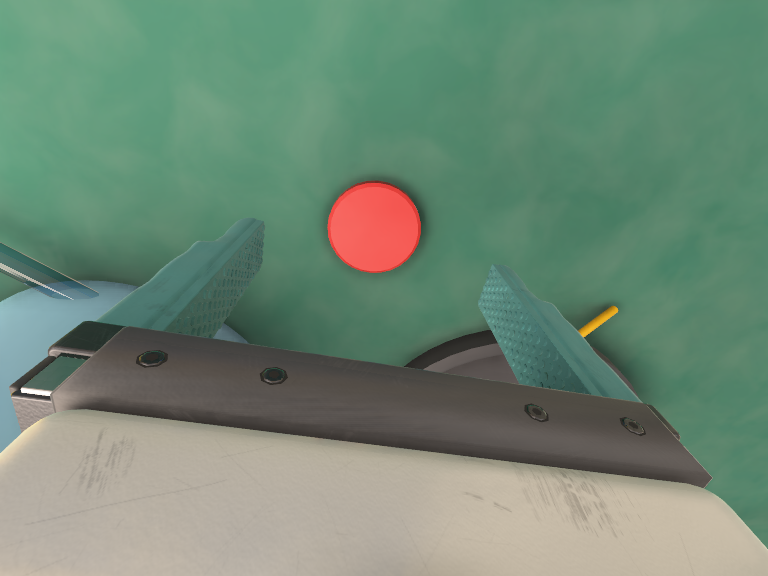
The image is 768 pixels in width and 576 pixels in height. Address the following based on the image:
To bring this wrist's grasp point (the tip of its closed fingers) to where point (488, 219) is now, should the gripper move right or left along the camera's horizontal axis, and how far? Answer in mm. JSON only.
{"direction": "right", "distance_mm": 72}

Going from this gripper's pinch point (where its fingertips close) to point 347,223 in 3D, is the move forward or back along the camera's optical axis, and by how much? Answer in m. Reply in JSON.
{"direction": "forward", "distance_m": 0.052}

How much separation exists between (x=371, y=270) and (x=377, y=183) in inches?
2.25

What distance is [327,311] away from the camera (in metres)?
0.276

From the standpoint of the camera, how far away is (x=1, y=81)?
0.206 metres

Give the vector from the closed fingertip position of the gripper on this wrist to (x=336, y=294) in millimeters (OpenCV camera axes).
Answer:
(-31, 16, 85)

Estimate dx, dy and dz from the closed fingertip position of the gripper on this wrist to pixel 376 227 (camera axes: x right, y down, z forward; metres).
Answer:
(-0.002, -0.027, 0.053)

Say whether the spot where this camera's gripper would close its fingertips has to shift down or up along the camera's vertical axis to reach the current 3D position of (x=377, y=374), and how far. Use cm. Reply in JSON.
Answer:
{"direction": "down", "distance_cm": 2.8}

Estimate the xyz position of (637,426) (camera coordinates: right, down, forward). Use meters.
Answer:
(0.051, 0.028, 0.075)

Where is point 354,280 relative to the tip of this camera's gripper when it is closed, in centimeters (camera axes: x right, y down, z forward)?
(-1.8, 0.6, 8.0)

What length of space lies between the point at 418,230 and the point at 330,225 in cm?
5.6

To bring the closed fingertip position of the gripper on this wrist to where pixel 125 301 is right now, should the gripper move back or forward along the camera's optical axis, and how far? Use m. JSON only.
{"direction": "back", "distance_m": 0.090}

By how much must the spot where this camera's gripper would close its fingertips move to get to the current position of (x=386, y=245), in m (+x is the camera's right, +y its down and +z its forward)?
(0.005, -0.016, 0.059)

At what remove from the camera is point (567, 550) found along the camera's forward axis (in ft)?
0.159

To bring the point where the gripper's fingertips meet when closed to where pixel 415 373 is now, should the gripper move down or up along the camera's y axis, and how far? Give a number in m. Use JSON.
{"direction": "down", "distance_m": 0.029}

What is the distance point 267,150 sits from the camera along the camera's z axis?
0.741 feet

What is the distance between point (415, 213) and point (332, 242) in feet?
0.185

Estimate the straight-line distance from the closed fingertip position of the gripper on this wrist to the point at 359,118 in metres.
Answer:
0.095

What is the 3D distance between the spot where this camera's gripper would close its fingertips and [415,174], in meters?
0.080

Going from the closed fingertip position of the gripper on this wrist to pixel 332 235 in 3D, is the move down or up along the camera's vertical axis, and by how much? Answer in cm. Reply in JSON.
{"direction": "up", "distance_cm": 2.2}
